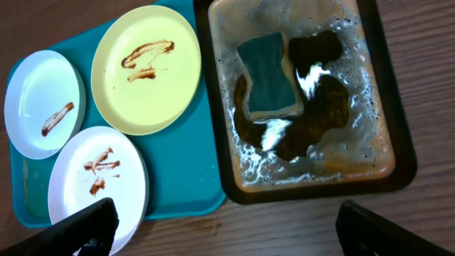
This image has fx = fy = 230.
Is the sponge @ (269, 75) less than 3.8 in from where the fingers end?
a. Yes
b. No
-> b
